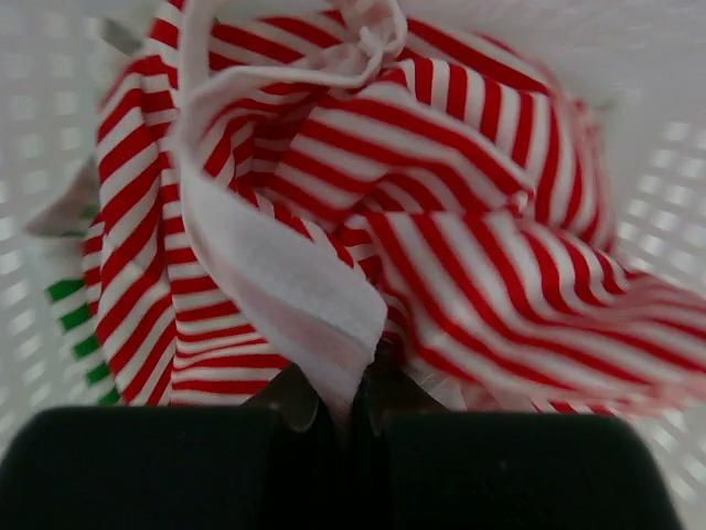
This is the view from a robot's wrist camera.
- Does the surface at (653, 33) sit beyond the 300 mm mark from the camera? (Y/N)
- N
- Depth to the surface at (442, 33), please.
- 137 mm
- Give an estimate of the distance between the surface at (653, 33) and the surface at (545, 46).
- 36 mm
- Is the surface at (141, 215) less than 60 mm out from the lens? (Y/N)
- N
- Find the distance between the surface at (384, 67) and the camera.
- 139 mm
- Need depth of the surface at (469, 54) from the camera.
- 138 mm
